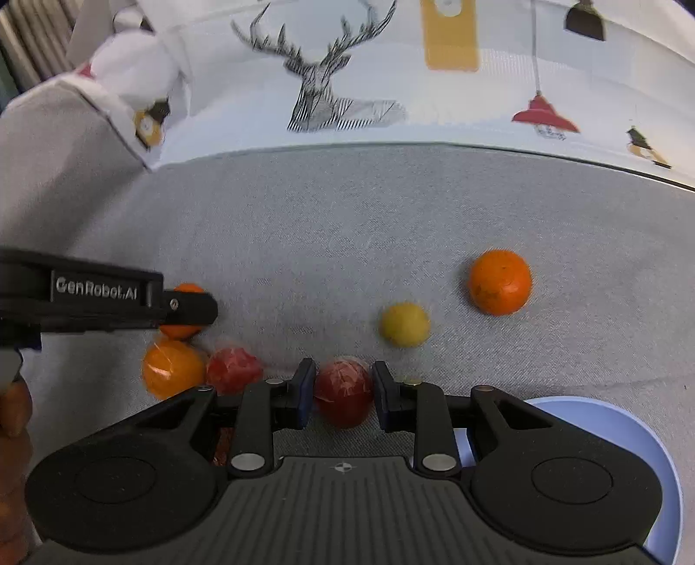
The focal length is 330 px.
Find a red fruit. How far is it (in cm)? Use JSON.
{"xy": [235, 370], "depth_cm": 16.3}
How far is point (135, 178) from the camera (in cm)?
31.3
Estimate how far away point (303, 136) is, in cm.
30.1
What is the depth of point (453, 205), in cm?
22.5
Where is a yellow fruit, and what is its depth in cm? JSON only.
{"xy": [405, 325], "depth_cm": 17.4}
